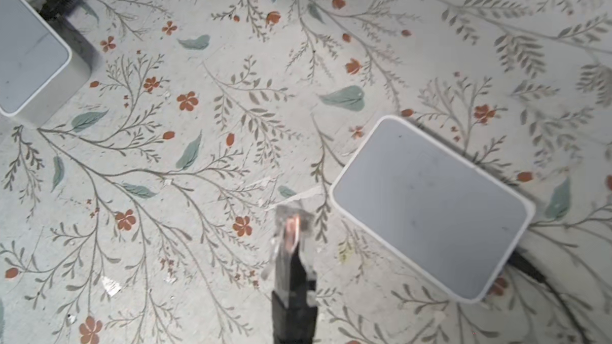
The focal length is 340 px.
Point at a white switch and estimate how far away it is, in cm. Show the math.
Location: (434, 208)
Edge pixels: (397, 256), (462, 156)
Span in the image = sqrt((462 - 397)^2 + (256 - 156)^2) = 119 px
Physical span: about 7.1 cm
Depth = focal length * physical span / span in the image = 340 * 7.1 / 119 = 20.3 cm
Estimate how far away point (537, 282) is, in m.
0.207
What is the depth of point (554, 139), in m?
0.226
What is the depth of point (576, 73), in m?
0.234
